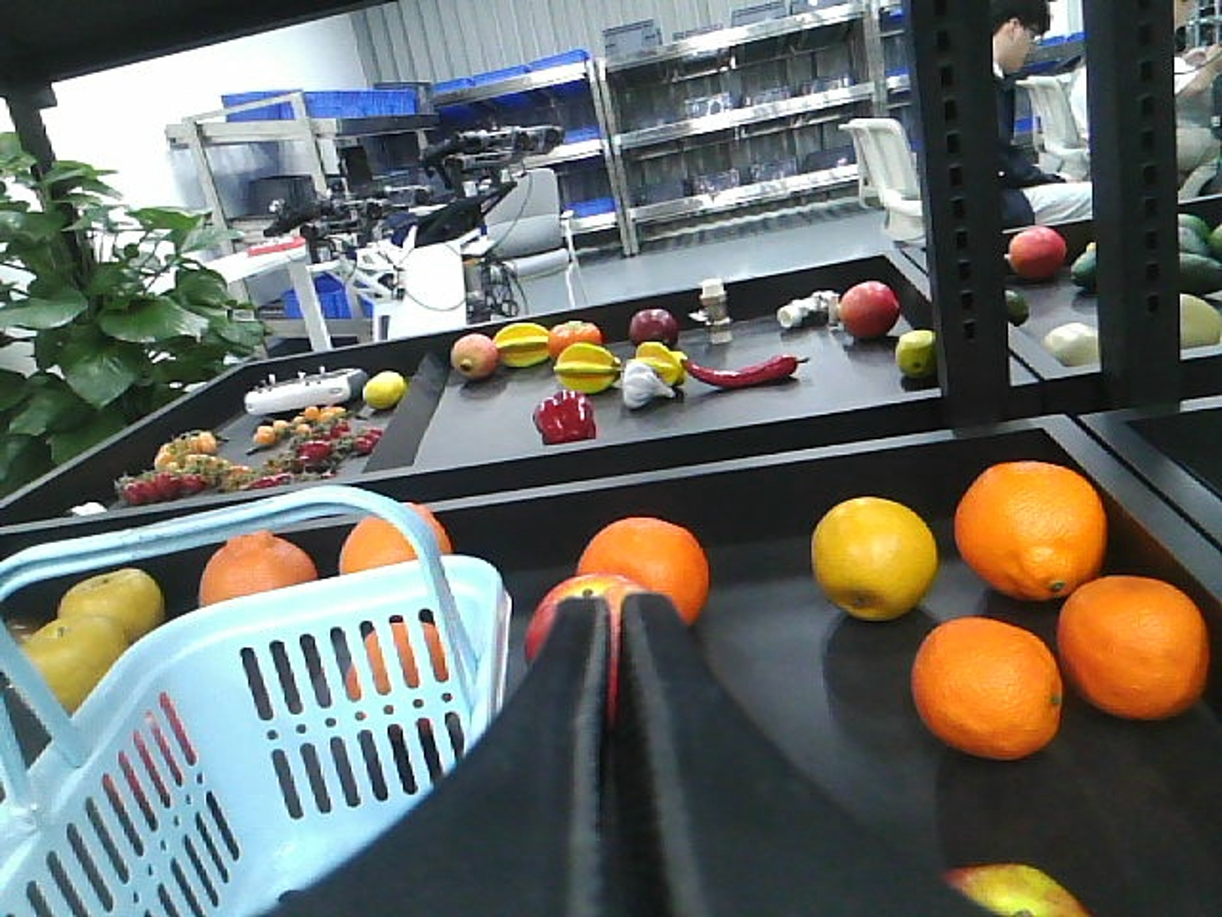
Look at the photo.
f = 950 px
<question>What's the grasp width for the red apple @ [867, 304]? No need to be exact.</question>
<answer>8 centimeters</answer>
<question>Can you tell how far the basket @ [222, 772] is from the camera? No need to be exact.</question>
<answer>52 centimeters</answer>
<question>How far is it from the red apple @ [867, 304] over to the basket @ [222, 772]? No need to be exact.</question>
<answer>103 centimeters</answer>
